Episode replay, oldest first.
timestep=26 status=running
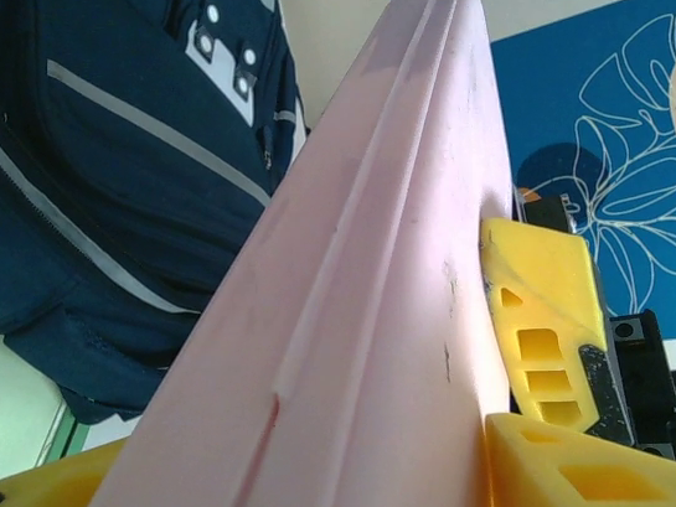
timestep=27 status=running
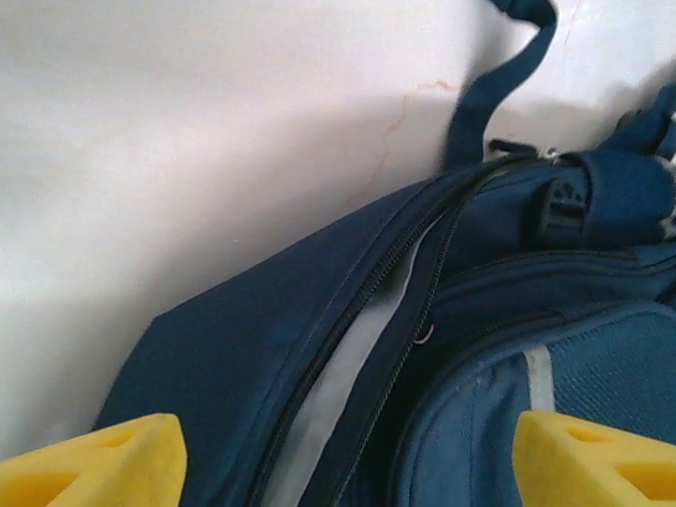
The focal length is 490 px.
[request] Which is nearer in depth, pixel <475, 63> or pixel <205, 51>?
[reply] pixel <205, 51>
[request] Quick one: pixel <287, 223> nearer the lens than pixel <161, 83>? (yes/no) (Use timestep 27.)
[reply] no
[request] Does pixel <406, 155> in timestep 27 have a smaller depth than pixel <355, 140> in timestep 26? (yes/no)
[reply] no
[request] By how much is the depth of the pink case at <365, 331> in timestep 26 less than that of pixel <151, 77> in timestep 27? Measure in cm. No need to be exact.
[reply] 10 centimetres
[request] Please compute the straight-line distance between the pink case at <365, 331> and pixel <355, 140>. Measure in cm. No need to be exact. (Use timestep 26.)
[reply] 4 centimetres
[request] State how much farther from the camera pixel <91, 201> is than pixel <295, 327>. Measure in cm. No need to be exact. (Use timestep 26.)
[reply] 20 centimetres
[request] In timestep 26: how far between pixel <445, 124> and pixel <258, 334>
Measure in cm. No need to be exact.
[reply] 6 centimetres
